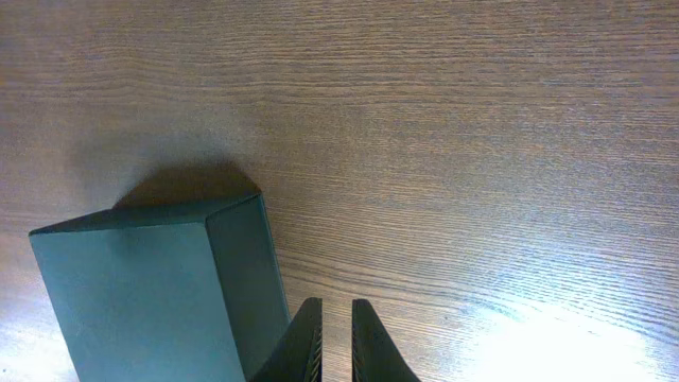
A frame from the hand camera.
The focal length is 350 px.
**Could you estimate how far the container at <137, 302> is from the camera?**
The distance from the camera to the container at <137, 302> is 28.8 centimeters.

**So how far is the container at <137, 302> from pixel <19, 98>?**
Taking depth into account, the container at <137, 302> and pixel <19, 98> are 30.0 centimeters apart.

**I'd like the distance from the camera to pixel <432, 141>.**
Pixel <432, 141> has a depth from the camera of 26.4 centimeters.

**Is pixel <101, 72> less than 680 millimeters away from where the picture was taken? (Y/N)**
Y

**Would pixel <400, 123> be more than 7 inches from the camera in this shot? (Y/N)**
Y

